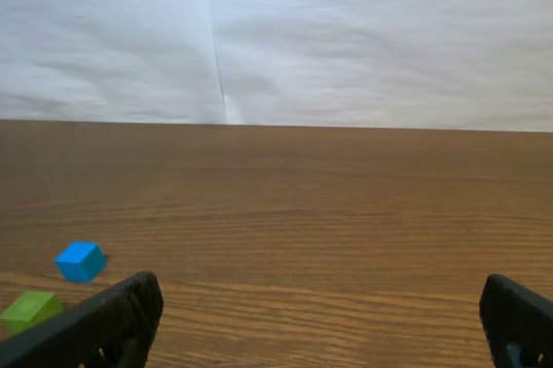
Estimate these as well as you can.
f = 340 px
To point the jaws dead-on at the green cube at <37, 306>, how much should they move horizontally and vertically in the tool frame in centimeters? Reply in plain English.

Slide 22.6 cm to the left and 13.5 cm down.

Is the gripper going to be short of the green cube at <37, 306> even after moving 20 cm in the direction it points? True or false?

false

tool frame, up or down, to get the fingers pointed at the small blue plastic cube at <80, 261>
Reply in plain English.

In gripper coordinates, the vertical direction toward the small blue plastic cube at <80, 261> is down.

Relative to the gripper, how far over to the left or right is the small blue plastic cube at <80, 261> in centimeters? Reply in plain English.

Roughly 22.7 cm to the left for the small blue plastic cube at <80, 261>.

